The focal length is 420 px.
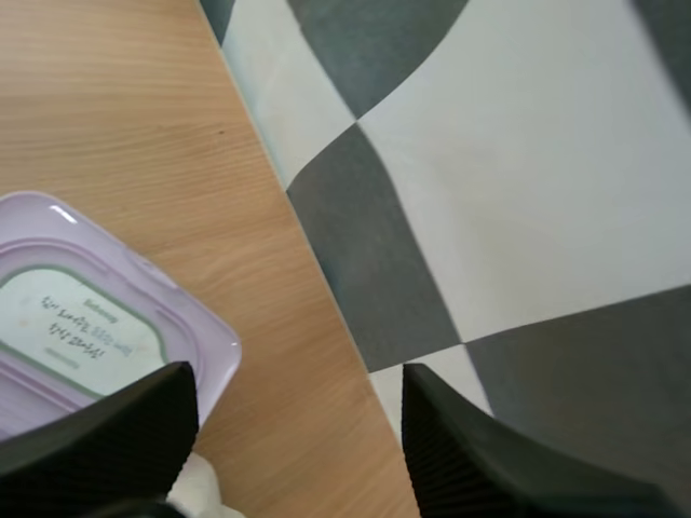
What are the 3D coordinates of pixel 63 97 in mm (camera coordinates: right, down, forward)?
(-177, -103, 257)

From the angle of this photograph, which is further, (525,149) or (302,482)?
(302,482)

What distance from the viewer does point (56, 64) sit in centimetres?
26.3

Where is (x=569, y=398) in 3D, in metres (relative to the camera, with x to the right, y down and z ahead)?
(0.099, 0.061, 0.186)

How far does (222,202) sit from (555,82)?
8.47 inches

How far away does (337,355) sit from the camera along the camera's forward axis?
11.70 inches

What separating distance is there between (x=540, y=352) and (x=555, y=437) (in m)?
0.044

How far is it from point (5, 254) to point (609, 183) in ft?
0.709

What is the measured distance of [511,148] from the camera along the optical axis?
18.3 cm

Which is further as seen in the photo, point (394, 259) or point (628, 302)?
point (394, 259)

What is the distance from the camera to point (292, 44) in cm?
28.6

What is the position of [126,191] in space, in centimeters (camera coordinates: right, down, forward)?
(-13.7, -4.4, 25.7)

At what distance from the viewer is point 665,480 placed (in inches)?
6.09

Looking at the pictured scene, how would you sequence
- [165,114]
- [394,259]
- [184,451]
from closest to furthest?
[184,451]
[394,259]
[165,114]

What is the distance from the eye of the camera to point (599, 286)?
158 millimetres

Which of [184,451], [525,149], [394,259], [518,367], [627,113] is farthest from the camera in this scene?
[394,259]

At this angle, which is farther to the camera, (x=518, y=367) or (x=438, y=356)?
(x=438, y=356)

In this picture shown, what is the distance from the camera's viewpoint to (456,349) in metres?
0.249

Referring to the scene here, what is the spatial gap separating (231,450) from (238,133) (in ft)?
0.736

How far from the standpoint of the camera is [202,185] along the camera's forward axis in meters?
0.288

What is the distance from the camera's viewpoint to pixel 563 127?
6.24 inches

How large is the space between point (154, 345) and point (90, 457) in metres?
0.100

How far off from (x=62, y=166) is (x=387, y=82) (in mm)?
196
